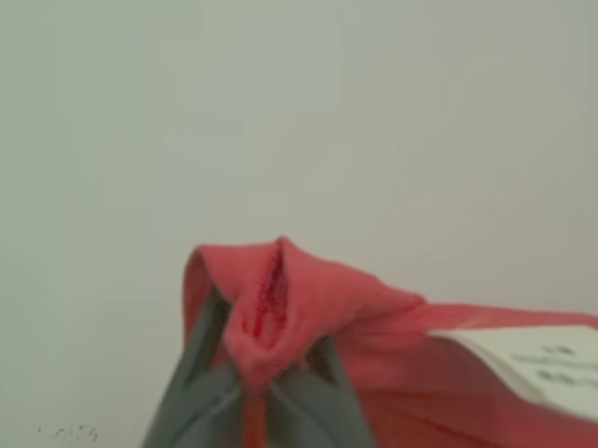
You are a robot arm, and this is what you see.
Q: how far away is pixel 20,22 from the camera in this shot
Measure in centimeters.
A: 27.2 centimetres
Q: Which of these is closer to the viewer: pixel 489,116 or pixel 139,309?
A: pixel 139,309
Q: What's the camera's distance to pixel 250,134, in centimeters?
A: 31.3 centimetres
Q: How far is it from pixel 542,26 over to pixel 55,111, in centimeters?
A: 24.5 centimetres
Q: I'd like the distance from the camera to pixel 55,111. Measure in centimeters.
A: 27.9 centimetres
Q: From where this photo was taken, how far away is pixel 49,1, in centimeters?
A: 27.6 centimetres
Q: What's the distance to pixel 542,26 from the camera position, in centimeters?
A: 34.2 centimetres
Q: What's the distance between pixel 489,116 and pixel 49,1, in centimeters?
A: 22.8 centimetres
